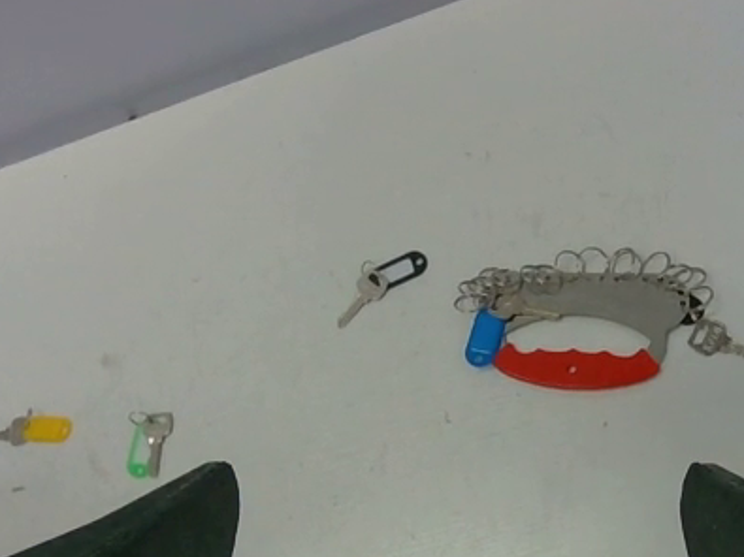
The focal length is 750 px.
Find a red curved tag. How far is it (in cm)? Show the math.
Location: (575, 371)
Opposite edges: (496, 365), (657, 372)
Apparent size = √((657 − 496)² + (372 − 365)²) = 161 px
Actual size ≈ 11.3 cm
Depth = focal length × actual size ÷ apparent size = 750 × 11.3 ÷ 161 = 52.6 cm
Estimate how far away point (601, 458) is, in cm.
49.5
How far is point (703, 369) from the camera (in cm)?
49.5
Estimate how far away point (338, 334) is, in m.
0.581
